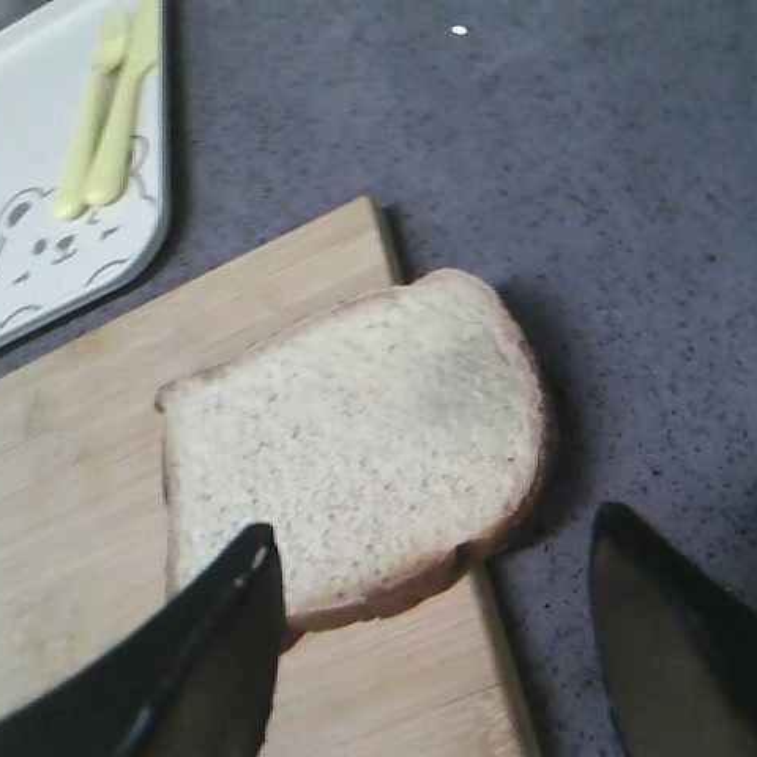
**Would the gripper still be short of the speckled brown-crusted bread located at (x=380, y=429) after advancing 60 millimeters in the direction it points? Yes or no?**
Yes.

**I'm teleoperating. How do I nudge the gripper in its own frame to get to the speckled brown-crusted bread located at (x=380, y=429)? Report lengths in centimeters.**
2 left, 4 down, 13 forward

